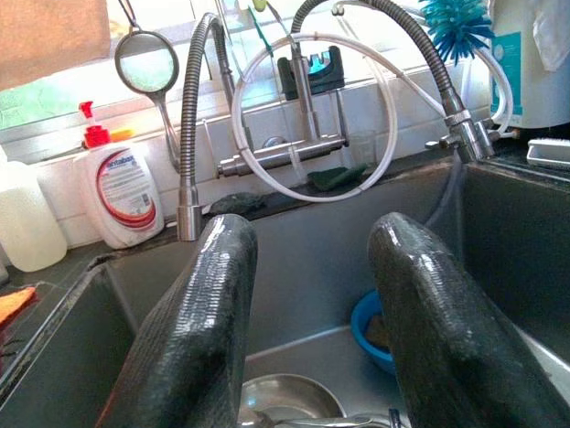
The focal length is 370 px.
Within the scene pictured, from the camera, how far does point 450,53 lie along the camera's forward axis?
36.4cm

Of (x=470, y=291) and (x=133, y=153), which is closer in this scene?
(x=470, y=291)

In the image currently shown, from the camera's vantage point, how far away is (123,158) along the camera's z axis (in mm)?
464

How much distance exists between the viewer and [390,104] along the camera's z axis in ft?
1.737

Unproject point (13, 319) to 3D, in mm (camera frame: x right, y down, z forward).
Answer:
(-277, 108, 369)

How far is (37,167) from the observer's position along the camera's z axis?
497mm

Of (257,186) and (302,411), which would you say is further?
(257,186)

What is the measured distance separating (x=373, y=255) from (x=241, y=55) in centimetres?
44.1

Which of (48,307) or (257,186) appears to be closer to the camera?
(48,307)

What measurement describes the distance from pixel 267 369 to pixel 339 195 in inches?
10.55

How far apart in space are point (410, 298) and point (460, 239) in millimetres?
532

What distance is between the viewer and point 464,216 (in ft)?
1.724

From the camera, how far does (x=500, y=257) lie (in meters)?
0.475

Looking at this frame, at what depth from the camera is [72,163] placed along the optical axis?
49.7 cm

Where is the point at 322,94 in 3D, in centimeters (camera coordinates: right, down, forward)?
(5.3, -17.0, 51.4)

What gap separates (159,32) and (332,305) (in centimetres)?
45.5

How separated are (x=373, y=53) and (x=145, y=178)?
0.337 metres

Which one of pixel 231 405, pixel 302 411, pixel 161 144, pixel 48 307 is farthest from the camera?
pixel 161 144

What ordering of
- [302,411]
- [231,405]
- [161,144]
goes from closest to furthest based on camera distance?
[231,405] < [302,411] < [161,144]

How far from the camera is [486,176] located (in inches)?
18.30

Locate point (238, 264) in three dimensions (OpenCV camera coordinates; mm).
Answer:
(-10, 10, 75)

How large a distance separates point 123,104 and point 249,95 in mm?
203

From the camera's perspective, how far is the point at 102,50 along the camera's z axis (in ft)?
1.522
